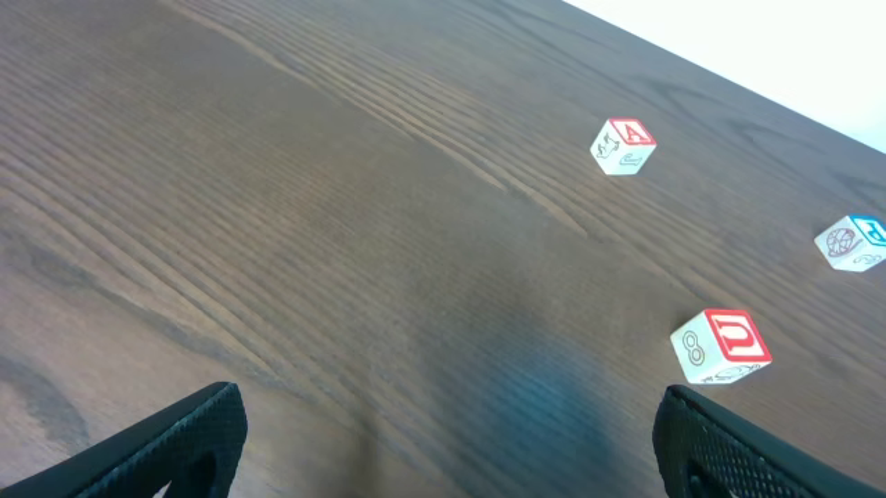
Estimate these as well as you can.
- In gripper-forward terms, how far away is the block at (717,343) from the tips in centimetres? Number only.
= 11.5
- how much to nudge the hand left or right for the block at (717,343)
I need it in centimetres.
= right 14.1
